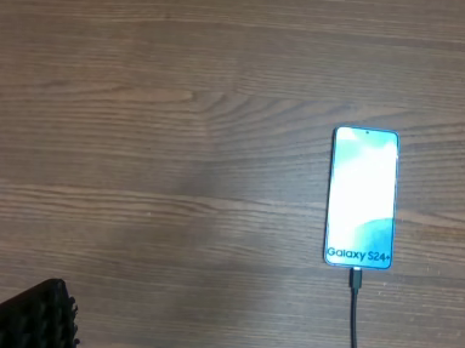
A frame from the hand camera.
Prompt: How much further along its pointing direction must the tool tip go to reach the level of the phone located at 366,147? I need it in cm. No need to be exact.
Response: 35 cm

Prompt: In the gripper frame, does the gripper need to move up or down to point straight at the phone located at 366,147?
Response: down

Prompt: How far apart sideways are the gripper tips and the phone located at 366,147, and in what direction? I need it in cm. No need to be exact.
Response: right 11 cm

